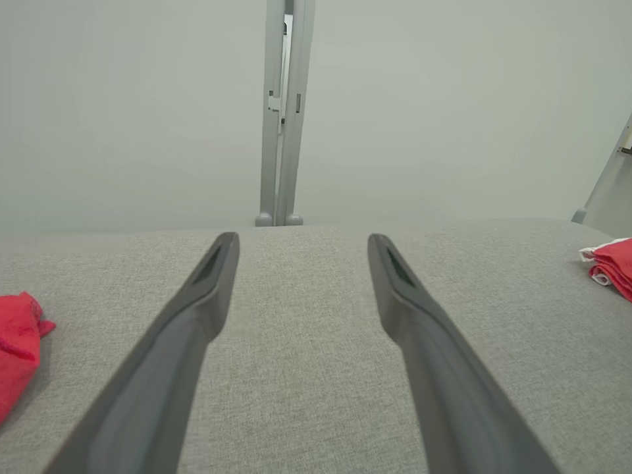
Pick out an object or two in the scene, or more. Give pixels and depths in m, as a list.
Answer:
- grey post (282, 112): 0.628 m

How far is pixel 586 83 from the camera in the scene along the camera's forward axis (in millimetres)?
794

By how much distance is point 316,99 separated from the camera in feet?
2.058

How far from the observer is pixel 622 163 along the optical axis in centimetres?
292.8

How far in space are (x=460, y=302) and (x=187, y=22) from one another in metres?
0.585

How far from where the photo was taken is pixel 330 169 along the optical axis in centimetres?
71.2

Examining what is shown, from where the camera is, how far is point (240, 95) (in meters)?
0.589

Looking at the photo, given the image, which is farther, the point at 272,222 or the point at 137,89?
the point at 272,222

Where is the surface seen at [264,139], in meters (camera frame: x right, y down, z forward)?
(-0.105, -0.200, 0.645)

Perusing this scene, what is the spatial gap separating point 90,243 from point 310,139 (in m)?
0.458

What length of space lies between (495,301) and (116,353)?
0.334 metres

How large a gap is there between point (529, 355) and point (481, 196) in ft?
2.274

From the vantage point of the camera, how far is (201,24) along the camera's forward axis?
1.691ft

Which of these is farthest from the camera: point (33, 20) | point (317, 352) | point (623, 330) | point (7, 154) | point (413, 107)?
point (413, 107)

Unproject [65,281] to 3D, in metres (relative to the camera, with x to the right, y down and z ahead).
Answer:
(-0.227, 0.041, 0.272)

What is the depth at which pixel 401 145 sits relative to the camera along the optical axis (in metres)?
0.733

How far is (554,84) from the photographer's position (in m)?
0.769

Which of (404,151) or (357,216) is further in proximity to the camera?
(357,216)
